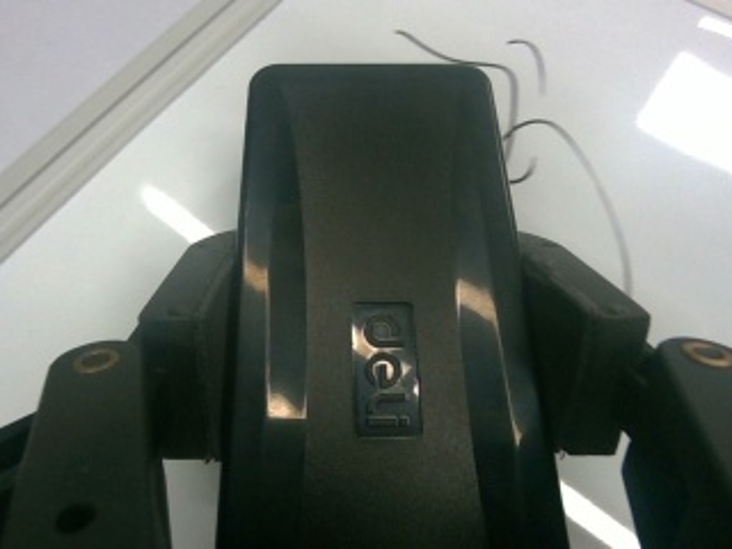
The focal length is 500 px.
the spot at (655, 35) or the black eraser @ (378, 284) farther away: the spot at (655, 35)
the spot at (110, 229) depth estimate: 120 mm
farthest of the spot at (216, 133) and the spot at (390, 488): the spot at (216, 133)
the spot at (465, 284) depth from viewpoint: 79 mm
